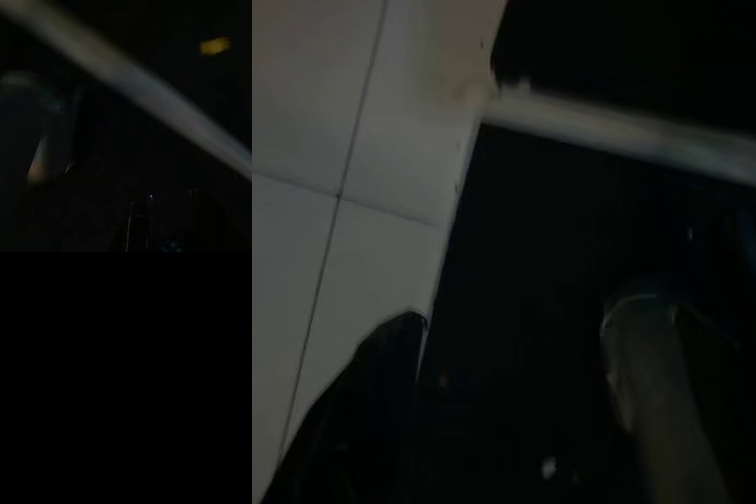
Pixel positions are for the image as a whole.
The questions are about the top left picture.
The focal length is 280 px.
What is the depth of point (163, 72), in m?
0.56
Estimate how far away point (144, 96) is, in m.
0.56
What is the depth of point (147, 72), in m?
0.55
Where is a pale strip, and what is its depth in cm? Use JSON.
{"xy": [156, 103], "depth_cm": 56.5}
